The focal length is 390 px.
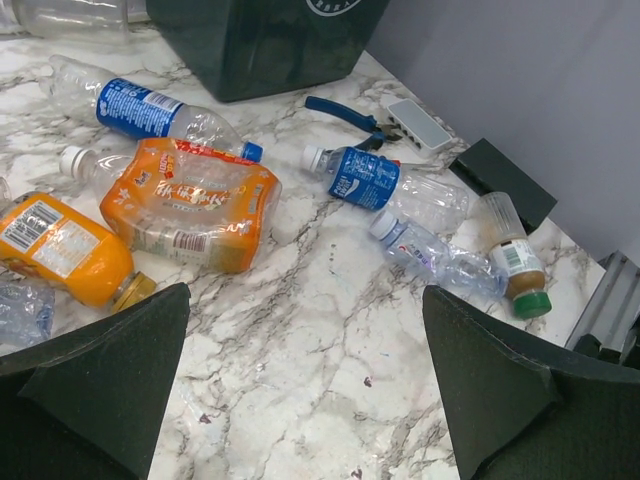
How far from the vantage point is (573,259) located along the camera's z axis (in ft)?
1.955

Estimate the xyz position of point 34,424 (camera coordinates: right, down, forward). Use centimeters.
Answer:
(-5.2, 3.2, 7.0)

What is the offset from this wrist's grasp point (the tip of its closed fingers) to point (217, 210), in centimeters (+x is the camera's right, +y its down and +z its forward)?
(-8.9, -5.0, 20.7)

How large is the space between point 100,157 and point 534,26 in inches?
23.83

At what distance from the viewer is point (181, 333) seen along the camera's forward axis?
142 mm

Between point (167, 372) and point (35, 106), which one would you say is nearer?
point (167, 372)

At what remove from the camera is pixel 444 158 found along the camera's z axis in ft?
2.047

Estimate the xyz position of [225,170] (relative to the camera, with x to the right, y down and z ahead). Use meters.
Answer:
(-0.098, -0.075, 0.394)

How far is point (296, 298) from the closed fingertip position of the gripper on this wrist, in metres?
0.255

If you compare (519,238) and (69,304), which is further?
(519,238)

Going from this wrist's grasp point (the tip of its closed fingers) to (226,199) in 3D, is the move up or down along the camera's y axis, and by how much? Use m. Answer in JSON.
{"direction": "up", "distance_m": 0.061}

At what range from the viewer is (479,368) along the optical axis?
0.314 feet

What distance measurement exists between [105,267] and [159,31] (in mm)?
416

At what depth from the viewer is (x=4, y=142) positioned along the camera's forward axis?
386mm

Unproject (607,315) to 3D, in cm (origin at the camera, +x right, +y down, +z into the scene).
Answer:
(40.3, 10.0, 54.9)

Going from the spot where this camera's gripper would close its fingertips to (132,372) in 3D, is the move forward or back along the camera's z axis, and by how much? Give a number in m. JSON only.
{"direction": "back", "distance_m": 0.044}

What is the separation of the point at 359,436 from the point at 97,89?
428 millimetres

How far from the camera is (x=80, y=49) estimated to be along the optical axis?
1.610ft

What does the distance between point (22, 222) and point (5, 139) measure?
7.09 inches

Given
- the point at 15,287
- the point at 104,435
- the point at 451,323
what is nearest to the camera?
the point at 104,435

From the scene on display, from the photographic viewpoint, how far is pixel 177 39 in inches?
20.62

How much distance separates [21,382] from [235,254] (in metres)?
0.289

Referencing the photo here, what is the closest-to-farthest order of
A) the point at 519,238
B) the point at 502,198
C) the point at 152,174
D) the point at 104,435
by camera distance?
the point at 104,435
the point at 152,174
the point at 519,238
the point at 502,198

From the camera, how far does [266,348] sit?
0.362 meters

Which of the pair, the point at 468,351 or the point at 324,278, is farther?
the point at 324,278

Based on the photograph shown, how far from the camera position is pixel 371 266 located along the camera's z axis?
456 millimetres

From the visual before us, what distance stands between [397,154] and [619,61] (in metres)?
0.314
